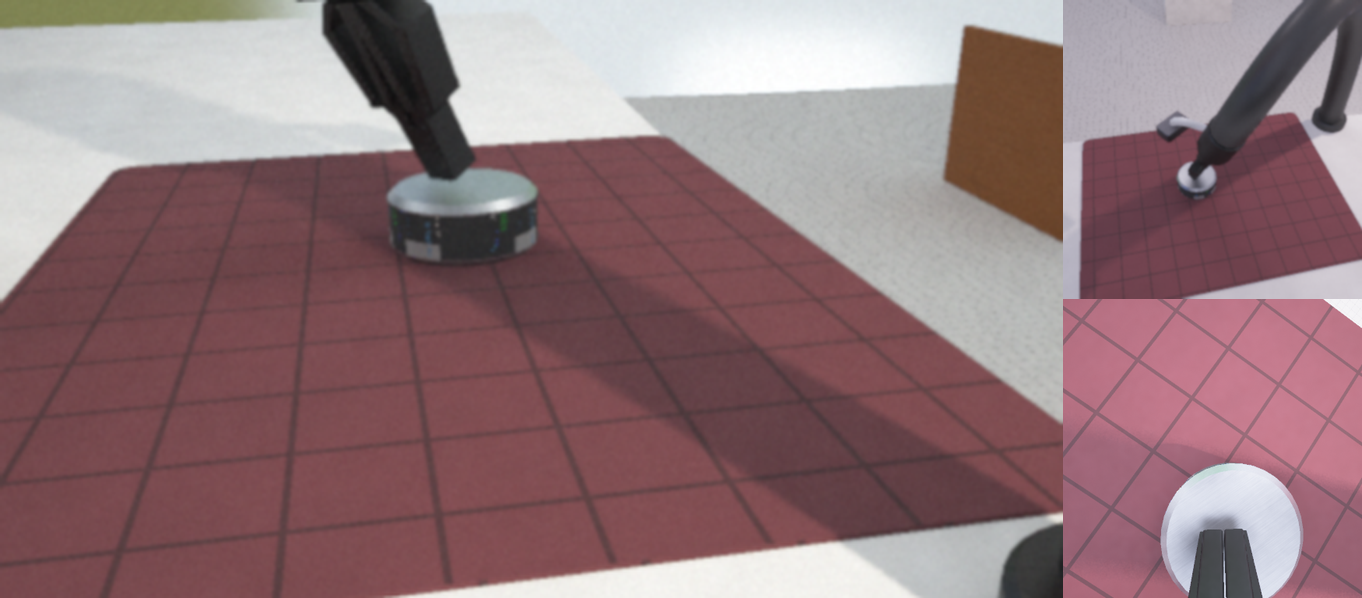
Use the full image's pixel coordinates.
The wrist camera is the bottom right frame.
1. sideways and vertical correction to aim the gripper at the can at column 1234, row 508, in mm? Roughly is fine.
7 mm right and 11 mm up
2. How far does the hand need to go straight ahead to be even with the can at column 1234, row 508, in mm? Roughly is fine.
15 mm
